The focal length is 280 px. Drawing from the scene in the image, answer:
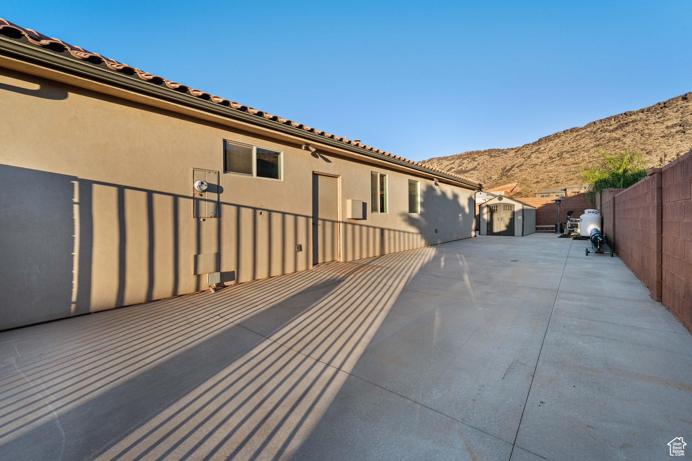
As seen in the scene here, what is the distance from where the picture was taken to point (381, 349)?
2.49 metres

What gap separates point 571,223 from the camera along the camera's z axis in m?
14.2

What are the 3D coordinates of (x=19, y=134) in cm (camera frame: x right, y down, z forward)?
(-360, -106, 308)

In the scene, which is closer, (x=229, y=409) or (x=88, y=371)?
(x=229, y=409)

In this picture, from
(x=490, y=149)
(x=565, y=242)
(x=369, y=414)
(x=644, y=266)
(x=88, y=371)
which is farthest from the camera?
(x=490, y=149)

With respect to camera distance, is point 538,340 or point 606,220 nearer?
point 538,340

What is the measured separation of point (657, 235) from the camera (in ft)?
11.3

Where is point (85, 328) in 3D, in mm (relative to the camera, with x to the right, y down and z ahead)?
(-2845, 1066, 3045)

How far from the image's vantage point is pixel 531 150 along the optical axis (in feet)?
140

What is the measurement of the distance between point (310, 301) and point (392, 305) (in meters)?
1.15

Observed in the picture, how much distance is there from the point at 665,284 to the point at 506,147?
53597 mm

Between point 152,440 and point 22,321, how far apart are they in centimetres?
304

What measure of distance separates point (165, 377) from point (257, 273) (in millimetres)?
3083

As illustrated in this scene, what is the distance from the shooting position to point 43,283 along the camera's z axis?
3.21m

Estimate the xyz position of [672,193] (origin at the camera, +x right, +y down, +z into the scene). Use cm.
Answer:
(351, -40, 300)

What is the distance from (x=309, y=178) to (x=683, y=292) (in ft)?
18.4

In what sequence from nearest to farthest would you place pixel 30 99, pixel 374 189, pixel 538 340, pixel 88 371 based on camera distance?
pixel 88 371, pixel 538 340, pixel 30 99, pixel 374 189

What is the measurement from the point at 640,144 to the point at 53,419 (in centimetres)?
4551

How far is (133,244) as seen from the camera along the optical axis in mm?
3770

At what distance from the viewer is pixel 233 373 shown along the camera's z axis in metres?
2.14

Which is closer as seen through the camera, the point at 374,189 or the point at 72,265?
the point at 72,265

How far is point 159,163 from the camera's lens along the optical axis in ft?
13.1

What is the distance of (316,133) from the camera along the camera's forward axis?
226 inches
